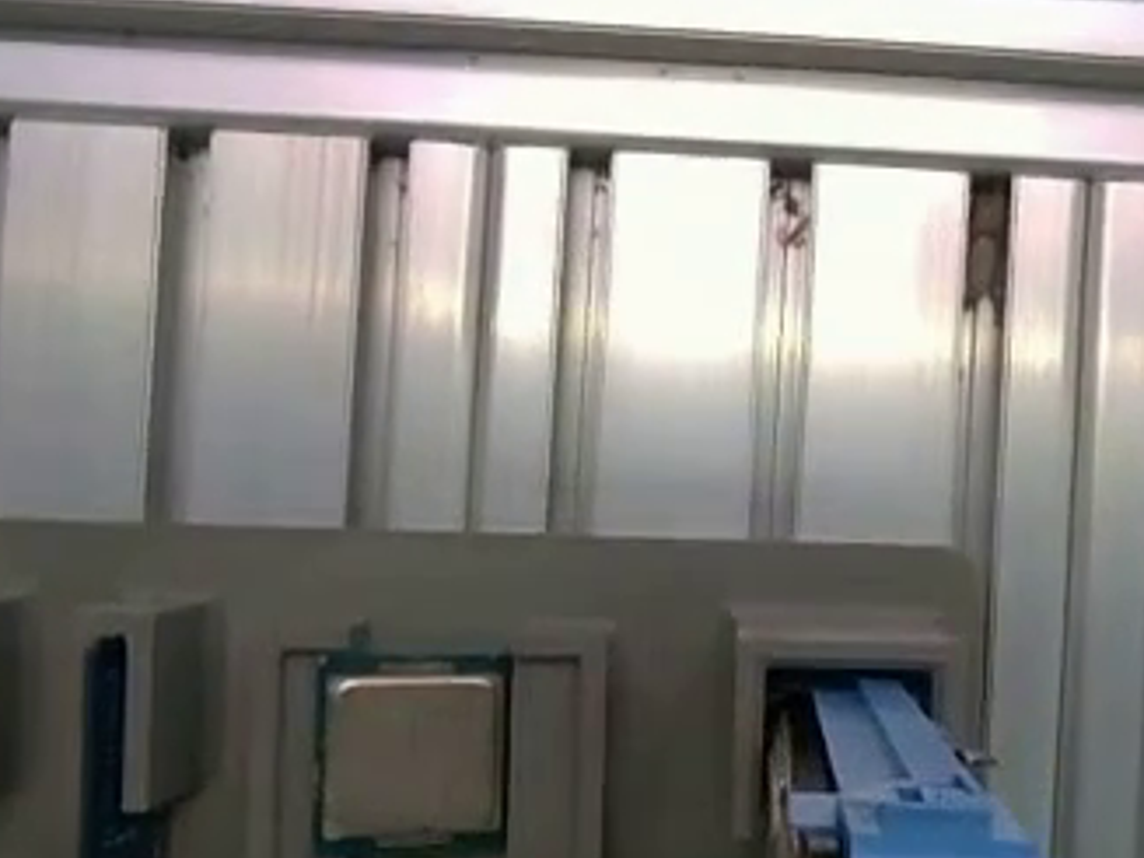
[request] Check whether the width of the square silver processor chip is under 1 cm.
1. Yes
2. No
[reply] 2
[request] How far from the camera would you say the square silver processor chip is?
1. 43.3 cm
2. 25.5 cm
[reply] 2
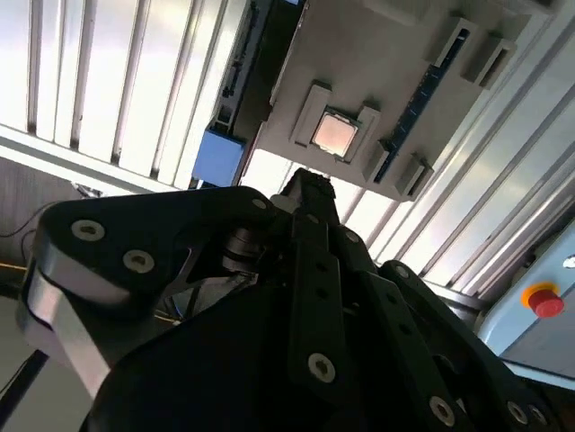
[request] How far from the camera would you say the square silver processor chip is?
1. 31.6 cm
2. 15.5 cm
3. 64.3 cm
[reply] 1
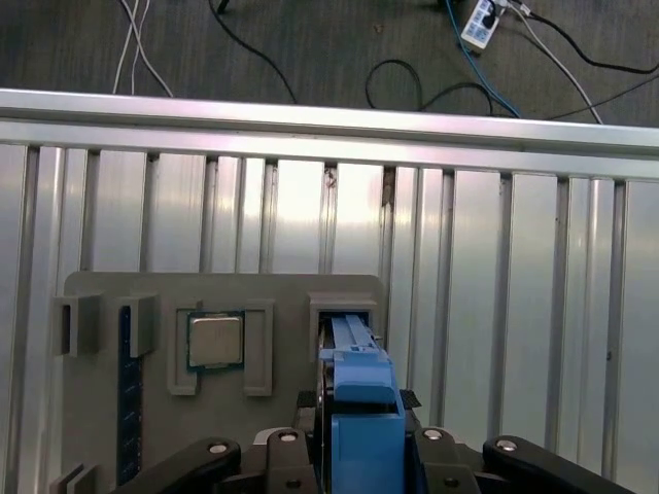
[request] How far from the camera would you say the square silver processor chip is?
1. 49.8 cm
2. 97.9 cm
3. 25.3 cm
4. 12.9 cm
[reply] 3
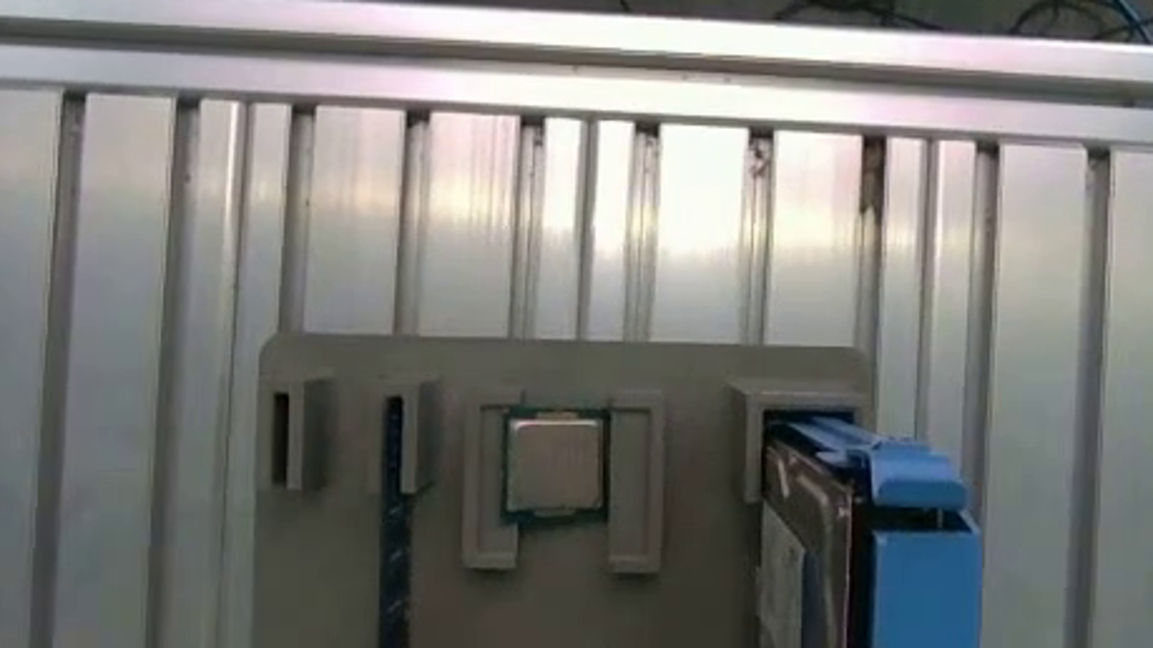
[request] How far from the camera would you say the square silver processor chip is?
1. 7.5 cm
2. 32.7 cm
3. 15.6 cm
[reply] 2
